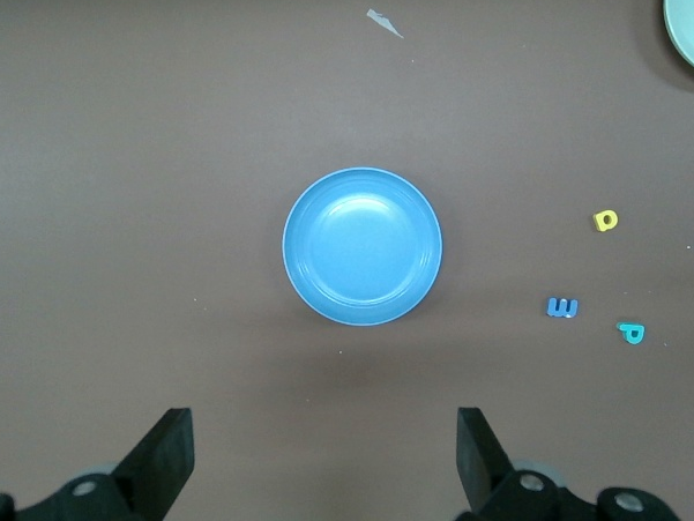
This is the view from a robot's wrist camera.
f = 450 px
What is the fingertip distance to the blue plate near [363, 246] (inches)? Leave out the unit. 16.3
